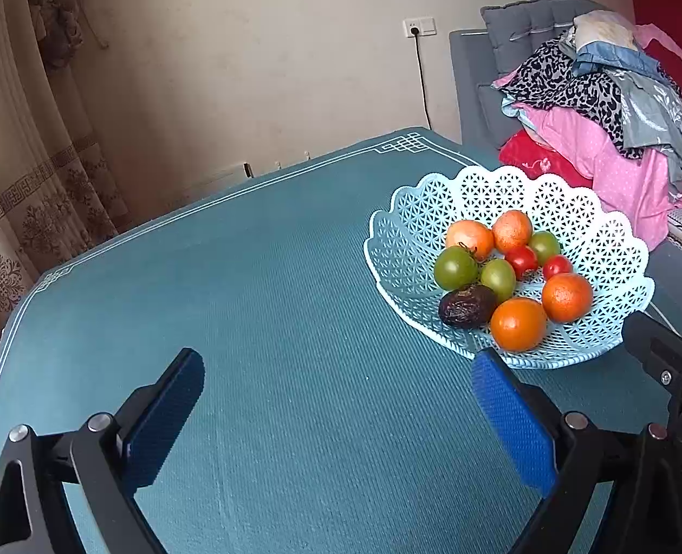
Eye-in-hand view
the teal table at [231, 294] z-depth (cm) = 31.5
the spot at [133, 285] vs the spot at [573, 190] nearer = spot at [573, 190]
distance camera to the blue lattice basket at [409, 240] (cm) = 27.2
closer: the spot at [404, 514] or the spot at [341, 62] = spot at [404, 514]
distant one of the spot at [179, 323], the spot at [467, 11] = spot at [467, 11]
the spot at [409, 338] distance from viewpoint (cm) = 23.9
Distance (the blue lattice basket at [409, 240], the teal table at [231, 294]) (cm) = 17.7
